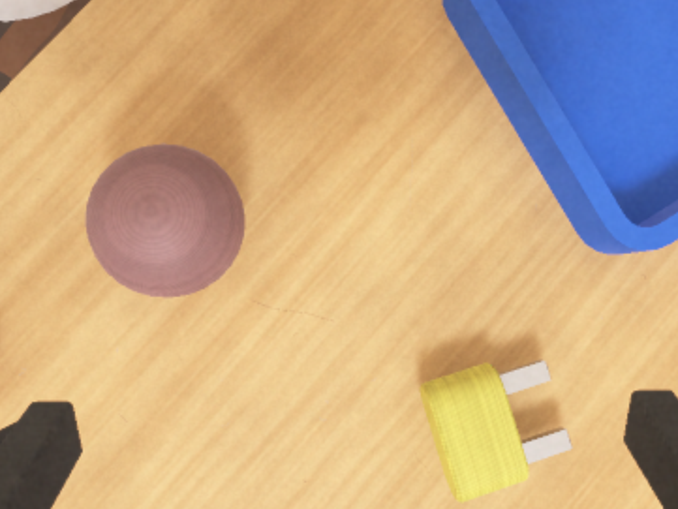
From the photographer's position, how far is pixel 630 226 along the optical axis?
200 mm

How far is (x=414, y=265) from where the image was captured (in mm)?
217

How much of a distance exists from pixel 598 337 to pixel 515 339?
28mm

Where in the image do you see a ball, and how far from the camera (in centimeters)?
[164,220], 17.1 centimeters

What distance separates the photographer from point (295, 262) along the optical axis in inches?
8.44

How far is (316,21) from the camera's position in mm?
219

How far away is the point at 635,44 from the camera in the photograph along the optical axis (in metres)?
0.223

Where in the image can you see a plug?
[485,429]

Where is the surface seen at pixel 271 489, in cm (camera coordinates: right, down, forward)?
(-2.1, 7.3, 21.0)

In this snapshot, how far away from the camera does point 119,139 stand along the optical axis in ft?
0.700

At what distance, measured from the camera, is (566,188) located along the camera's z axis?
210mm

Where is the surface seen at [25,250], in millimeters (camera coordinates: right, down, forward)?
(-96, -1, 210)

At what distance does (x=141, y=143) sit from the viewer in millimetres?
214

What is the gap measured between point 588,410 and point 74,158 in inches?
7.16
